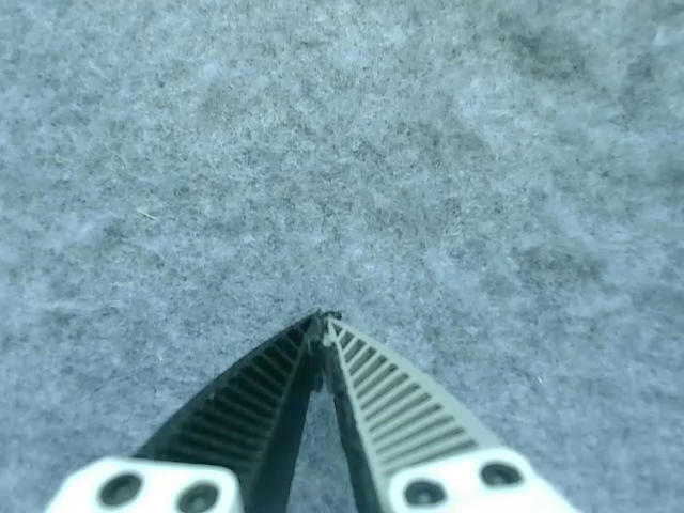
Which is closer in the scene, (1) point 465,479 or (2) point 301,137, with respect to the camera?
(1) point 465,479

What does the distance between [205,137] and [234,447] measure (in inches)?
3.56

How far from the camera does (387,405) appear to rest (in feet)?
0.31

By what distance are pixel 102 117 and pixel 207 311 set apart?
0.07 m

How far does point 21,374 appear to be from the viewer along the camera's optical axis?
5.37 inches

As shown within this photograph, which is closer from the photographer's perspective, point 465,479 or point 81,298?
point 465,479

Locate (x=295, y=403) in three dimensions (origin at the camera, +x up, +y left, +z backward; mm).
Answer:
(-32, 10, -105)

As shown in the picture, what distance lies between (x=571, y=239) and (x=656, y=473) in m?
0.07

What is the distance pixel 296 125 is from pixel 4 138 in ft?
0.29

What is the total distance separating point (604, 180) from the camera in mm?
135

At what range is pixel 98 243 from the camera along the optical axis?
0.14 metres

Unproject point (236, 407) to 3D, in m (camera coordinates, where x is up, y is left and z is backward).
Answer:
(-0.030, 0.021, -0.095)

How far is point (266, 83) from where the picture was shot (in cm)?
14.1

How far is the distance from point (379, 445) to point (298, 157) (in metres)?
0.08

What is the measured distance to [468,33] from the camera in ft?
0.46

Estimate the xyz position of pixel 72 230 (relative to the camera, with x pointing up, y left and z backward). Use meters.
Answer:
(0.007, 0.078, -0.140)

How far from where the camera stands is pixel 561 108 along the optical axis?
0.14 meters

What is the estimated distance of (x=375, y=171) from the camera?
0.14 m

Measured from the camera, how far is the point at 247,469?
81 mm

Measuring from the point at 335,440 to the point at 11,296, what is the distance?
101 millimetres
